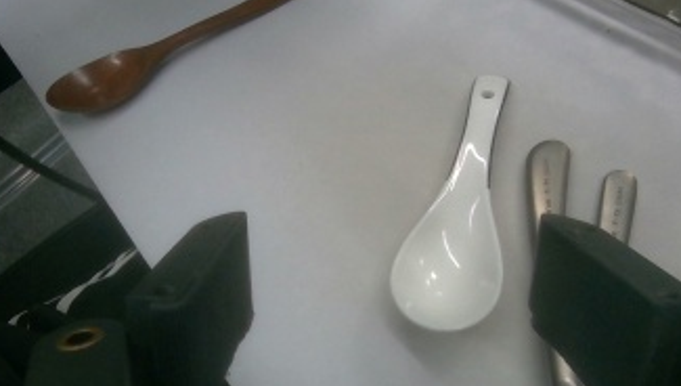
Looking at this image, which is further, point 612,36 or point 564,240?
point 612,36

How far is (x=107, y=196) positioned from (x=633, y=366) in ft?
0.852

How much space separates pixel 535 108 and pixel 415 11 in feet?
0.308

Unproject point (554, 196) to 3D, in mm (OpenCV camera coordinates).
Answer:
(92, 1, 193)

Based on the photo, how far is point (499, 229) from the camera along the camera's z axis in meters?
0.197

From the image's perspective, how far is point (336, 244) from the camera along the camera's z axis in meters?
0.212

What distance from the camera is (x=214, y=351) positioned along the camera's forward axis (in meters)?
0.079

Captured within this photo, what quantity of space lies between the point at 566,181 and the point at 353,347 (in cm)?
11.6

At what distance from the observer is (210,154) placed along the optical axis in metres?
0.254

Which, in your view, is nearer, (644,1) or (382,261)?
(382,261)

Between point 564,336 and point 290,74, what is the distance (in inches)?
8.56

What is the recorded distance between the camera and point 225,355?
8.4cm

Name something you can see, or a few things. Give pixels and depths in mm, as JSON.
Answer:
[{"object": "white ceramic spoon", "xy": [451, 233], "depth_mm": 195}, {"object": "wooden spoon", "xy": [172, 43], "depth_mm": 292}]

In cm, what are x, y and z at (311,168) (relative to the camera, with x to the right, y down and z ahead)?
(-1.5, -1.2, 23.4)

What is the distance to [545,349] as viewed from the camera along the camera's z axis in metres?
0.171

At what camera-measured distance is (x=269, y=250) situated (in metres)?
0.218

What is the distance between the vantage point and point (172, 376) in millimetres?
68

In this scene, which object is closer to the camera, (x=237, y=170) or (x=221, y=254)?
(x=221, y=254)
